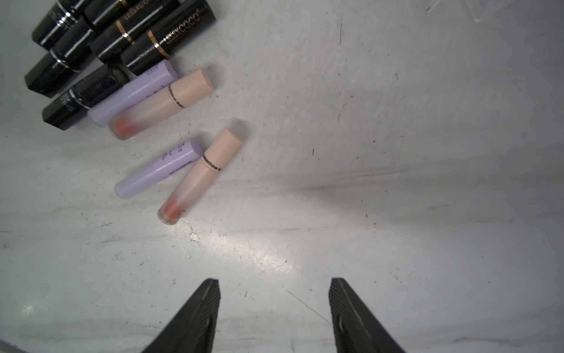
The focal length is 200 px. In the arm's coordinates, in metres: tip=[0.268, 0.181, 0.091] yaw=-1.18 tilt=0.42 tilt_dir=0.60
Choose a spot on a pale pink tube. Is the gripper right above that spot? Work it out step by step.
Pale pink tube: pixel (218, 155)
Going straight down, the gripper lands at: (283, 232)
Offset right in the image ~ -0.054 m
Offset up in the image ~ 0.062 m
Image right, in the arm's axes = (cos(yaw), sin(yaw)) = (cos(-1.18), sin(-1.18)) = (0.381, -0.925)
Image up, in the arm's axes = (-sin(yaw), cos(yaw)) = (0.925, 0.381)
Move = offset right * image right + offset up * image up = -0.054 * (0.381, -0.925) + 0.062 * (0.925, 0.381) = (0.037, 0.074) m
New position = tip + move = (0.268, 0.181) + (0.037, 0.074) = (0.305, 0.255) m
Length of the move = sqrt(0.037**2 + 0.074**2) = 0.083 m
Lined up (within 0.02 m)? 0.083 >= 0.02, so no
